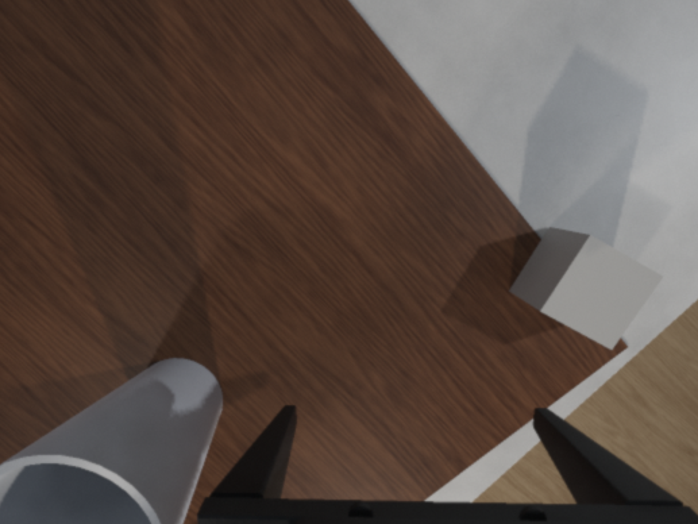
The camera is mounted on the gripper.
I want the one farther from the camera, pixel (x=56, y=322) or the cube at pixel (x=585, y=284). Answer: Pixel (x=56, y=322)
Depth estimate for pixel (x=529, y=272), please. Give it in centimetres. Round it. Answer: 23 centimetres
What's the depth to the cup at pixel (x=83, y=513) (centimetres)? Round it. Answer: 19 centimetres
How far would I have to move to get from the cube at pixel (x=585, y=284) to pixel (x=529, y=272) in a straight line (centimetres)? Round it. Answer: 3 centimetres
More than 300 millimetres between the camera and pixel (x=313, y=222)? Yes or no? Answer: No
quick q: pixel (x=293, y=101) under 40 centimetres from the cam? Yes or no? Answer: Yes
